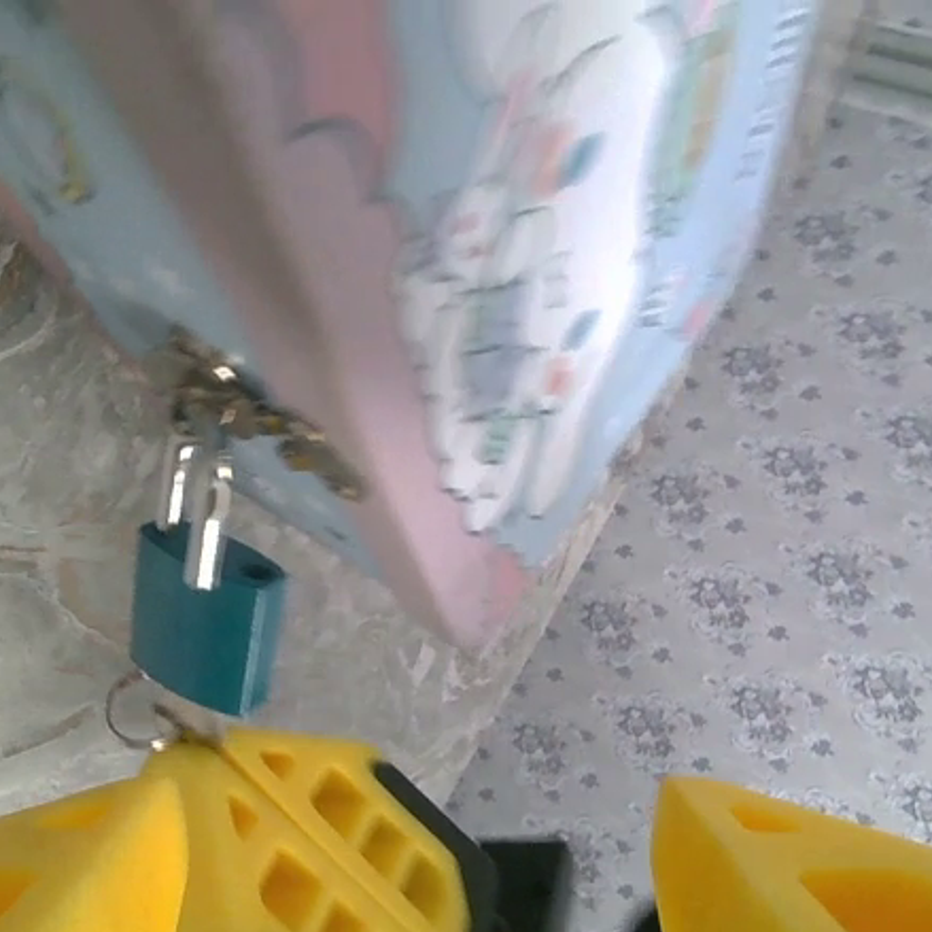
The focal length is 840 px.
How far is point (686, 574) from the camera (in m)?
0.635
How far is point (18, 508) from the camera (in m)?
0.158
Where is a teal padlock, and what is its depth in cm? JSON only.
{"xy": [209, 603], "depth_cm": 11.4}
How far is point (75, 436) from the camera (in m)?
0.161
